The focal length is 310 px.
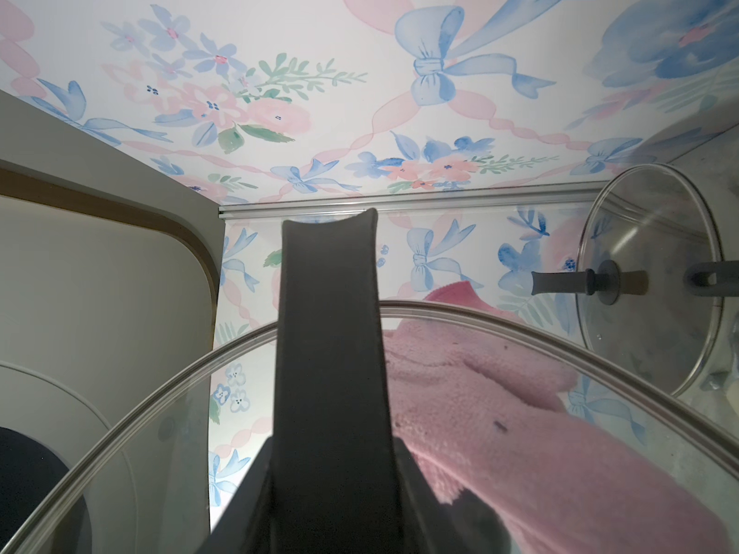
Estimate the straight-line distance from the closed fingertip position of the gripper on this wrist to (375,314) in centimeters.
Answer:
4.1

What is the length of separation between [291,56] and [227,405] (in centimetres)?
78.5

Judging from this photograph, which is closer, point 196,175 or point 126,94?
point 126,94

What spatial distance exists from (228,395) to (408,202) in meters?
0.671

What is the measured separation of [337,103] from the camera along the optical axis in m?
0.422

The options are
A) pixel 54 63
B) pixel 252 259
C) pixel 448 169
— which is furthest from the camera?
pixel 252 259

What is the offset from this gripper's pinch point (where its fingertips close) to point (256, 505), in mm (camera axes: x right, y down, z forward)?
(-17, -3, -28)

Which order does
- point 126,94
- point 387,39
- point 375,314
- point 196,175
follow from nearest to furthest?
point 375,314 < point 387,39 < point 126,94 < point 196,175

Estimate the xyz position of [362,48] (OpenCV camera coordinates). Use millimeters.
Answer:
(-9, -223, 325)

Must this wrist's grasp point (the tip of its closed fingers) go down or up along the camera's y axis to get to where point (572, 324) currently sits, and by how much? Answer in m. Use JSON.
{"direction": "down", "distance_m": 0.041}

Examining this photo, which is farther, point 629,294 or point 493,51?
point 629,294

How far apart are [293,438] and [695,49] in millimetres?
485

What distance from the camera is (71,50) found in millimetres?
326

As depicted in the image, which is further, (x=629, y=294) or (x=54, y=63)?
(x=629, y=294)

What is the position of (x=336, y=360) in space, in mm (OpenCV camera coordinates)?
(-11, 23, 93)

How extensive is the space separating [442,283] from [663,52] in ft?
1.581

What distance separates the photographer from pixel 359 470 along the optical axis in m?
0.079

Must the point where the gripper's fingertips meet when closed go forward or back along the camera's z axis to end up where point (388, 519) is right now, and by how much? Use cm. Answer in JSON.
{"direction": "back", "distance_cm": 2.2}

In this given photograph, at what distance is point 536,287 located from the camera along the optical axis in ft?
2.000

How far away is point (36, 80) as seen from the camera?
37.7cm

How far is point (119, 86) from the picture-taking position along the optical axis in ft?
1.269

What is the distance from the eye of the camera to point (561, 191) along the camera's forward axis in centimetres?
68.8

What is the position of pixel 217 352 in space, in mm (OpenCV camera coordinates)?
(-98, 45, 190)

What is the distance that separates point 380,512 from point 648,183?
56.9 cm

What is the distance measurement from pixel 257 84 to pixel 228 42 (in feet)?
0.217

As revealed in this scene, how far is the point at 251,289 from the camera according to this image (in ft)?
2.784

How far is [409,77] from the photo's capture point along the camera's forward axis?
369 millimetres
